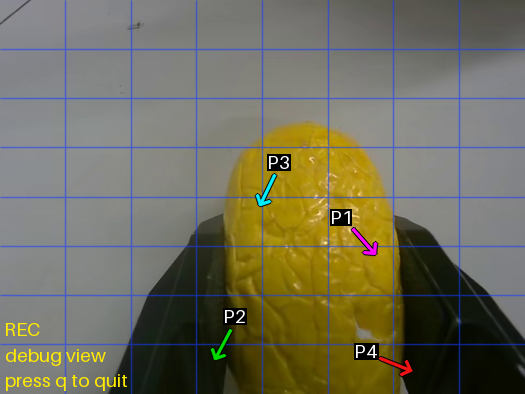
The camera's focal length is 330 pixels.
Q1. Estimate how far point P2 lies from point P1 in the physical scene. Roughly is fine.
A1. 0.04 m

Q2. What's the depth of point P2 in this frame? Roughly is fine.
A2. 0.06 m

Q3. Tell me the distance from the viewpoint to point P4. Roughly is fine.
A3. 0.07 m

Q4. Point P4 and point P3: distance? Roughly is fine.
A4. 0.05 m

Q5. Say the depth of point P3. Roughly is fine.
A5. 0.07 m

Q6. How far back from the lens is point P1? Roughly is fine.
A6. 0.07 m

